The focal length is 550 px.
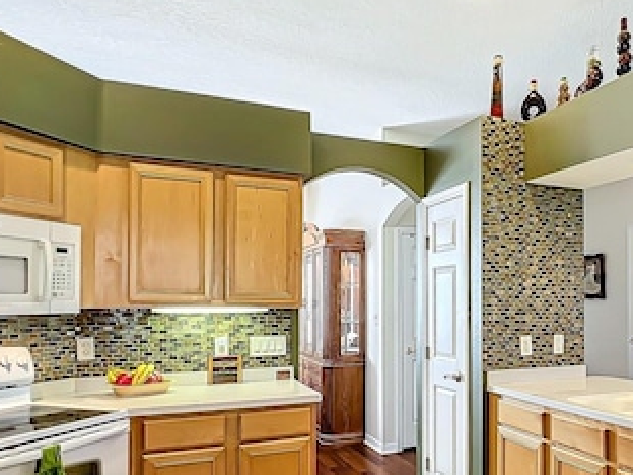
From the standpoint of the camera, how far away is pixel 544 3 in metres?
2.53

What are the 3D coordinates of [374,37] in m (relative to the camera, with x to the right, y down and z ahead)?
(0.33, -1.01, 2.99)

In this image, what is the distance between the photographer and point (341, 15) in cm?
281

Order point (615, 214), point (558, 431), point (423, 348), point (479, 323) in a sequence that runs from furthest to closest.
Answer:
1. point (615, 214)
2. point (423, 348)
3. point (479, 323)
4. point (558, 431)

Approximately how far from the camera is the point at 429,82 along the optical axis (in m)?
3.46

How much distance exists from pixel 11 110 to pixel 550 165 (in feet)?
8.55

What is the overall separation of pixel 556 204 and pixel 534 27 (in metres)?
1.07

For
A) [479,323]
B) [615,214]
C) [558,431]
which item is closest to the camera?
[558,431]

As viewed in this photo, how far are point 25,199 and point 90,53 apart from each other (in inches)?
43.5

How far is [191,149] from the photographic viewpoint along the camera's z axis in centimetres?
324

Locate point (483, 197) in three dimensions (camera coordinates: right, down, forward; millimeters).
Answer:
(993, -226, 3160)

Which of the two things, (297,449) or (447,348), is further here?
(447,348)

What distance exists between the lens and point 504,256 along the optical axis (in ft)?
10.3

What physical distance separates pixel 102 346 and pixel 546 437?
2421 mm

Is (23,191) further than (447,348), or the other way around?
(447,348)

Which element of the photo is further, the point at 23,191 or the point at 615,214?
the point at 615,214

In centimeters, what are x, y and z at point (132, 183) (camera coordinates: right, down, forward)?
(-91, -25, 319)

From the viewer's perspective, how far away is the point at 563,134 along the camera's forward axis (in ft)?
9.48

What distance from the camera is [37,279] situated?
279cm

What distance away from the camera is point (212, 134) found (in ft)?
10.8

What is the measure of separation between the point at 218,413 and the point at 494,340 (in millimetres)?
1558

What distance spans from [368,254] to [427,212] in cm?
182

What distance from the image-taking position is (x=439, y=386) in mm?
3512
